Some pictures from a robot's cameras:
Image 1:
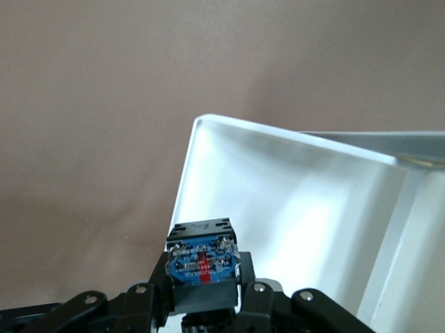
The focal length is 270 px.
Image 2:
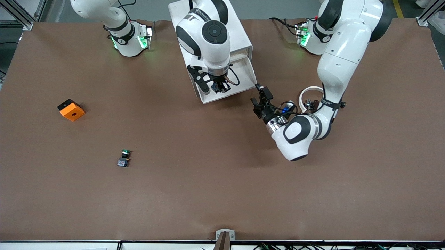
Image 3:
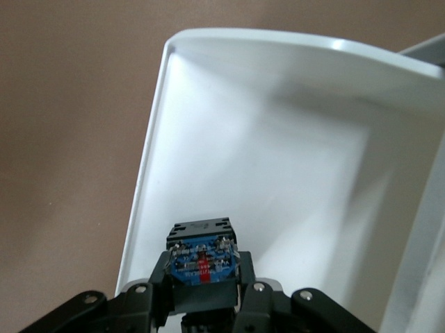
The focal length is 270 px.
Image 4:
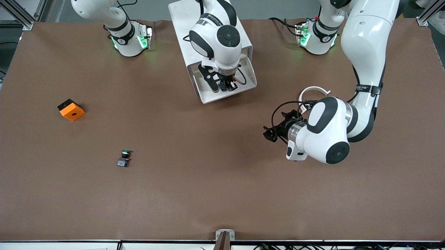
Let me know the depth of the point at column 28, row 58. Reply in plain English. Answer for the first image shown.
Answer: From where the picture was taken, the point at column 28, row 58 is about 31.2 centimeters away.
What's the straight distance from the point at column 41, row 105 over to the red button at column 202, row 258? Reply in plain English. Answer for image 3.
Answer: Taking depth into account, the point at column 41, row 105 and the red button at column 202, row 258 are 25.7 centimeters apart.
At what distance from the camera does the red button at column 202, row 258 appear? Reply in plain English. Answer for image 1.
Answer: The red button at column 202, row 258 is at a depth of 13.4 centimeters.
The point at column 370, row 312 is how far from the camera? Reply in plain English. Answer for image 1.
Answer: The camera sees the point at column 370, row 312 at a depth of 23.7 centimeters.
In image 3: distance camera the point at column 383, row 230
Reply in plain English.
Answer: In camera coordinates, the point at column 383, row 230 has a depth of 16.8 centimeters.
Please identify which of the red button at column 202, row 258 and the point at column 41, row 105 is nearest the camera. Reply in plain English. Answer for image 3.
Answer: The red button at column 202, row 258 and the point at column 41, row 105 differ in depth, and the closer of them is the red button at column 202, row 258.
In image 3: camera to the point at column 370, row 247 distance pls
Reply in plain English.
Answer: The range from the camera to the point at column 370, row 247 is 17.2 centimeters.
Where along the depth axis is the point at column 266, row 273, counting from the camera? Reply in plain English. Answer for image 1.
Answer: The camera sees the point at column 266, row 273 at a depth of 23.9 centimeters.
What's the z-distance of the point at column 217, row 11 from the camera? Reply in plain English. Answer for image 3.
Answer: The depth at the point at column 217, row 11 is 28.8 centimeters.
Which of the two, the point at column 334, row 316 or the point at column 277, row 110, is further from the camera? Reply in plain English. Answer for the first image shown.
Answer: In terms of distance to the camera, between the point at column 334, row 316 and the point at column 277, row 110 the larger belongs to the point at column 277, row 110.
